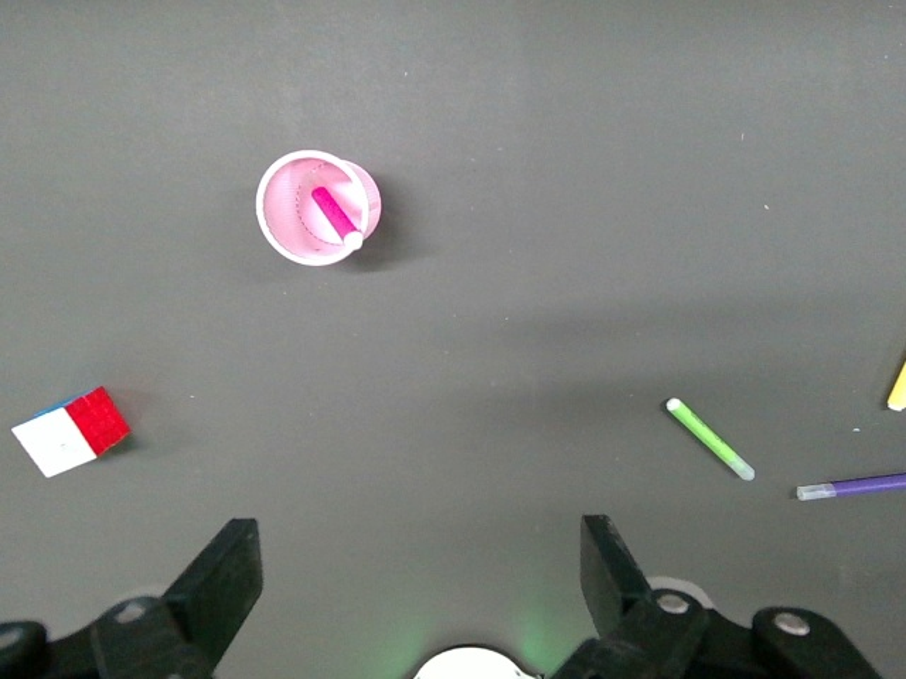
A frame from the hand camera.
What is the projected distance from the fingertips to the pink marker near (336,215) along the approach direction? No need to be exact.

33 cm

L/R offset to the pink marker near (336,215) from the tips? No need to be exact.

Left 10 cm

